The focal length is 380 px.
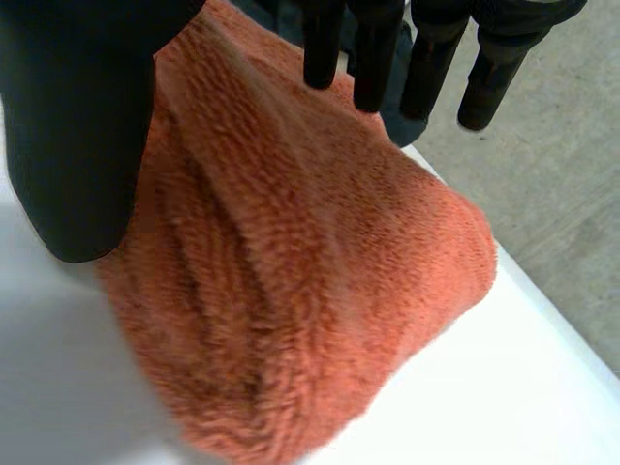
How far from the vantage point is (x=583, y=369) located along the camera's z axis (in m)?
0.398

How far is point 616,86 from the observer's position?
572 millimetres

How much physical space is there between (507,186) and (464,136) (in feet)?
0.423

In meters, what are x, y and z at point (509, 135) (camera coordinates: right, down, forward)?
(0.356, -0.166, 0.666)

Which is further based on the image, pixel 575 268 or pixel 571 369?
pixel 575 268

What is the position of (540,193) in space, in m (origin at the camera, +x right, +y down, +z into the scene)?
(0.383, -0.059, 0.622)

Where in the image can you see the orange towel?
(320,292)

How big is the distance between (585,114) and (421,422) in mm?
646

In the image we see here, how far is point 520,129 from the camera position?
0.654 m

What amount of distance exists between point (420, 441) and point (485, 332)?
150 millimetres

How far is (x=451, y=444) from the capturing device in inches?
6.04

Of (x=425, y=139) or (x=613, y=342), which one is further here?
(x=425, y=139)

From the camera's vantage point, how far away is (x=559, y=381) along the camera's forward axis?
12.10 inches

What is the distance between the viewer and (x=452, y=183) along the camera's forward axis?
28.36 inches

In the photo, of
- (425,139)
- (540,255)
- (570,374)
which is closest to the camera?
(570,374)

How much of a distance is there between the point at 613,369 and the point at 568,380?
0.296m

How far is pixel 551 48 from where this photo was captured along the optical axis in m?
0.638

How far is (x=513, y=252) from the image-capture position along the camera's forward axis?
63.5 cm
